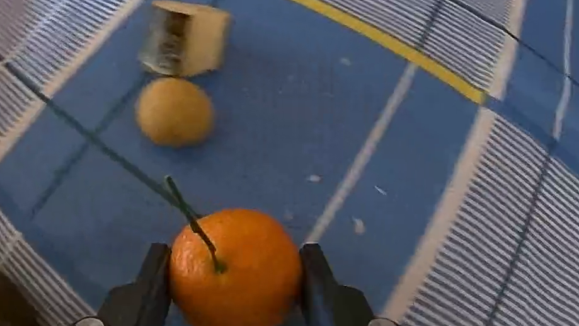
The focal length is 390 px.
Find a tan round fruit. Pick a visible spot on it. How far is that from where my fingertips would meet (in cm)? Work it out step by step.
Where the fingertips would meet: at (237, 257), depth ≈ 12.9 cm
Tan round fruit: at (174, 111), depth ≈ 13.6 cm
Forward = object depth − fingertip depth = 13.6 − 12.9 = 0.7 cm
Right of the fingertips ≈ -2.2 cm
Down from the fingertips ≈ -5.0 cm
Distance = √(forward² + right² + down²) = √(0.7² + (-2.2)² + (-5.0)²) = 5.5 cm
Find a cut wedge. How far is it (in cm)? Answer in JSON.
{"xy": [186, 38], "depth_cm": 13.6}
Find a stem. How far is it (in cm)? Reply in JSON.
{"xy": [200, 232], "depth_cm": 10.4}
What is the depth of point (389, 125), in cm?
14.6
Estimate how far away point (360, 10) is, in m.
0.168
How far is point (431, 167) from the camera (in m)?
0.137
